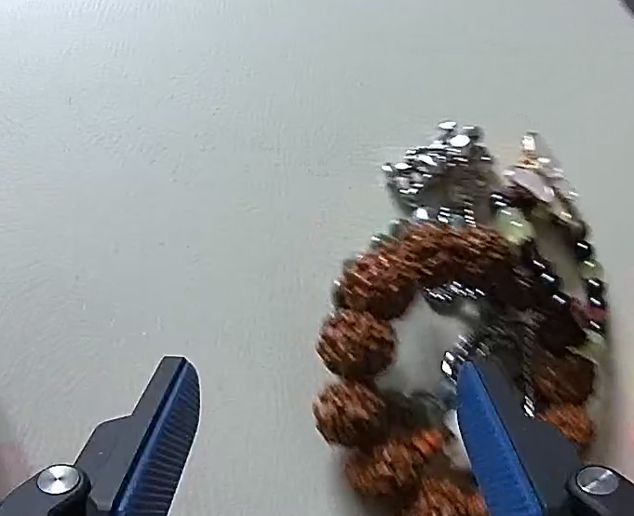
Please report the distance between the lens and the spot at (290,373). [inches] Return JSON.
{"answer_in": 6.1}
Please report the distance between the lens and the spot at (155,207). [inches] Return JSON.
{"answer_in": 6.5}
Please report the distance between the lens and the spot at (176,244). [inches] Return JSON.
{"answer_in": 6.4}
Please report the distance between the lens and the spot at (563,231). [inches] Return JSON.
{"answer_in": 7.6}
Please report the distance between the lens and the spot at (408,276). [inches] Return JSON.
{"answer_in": 5.8}
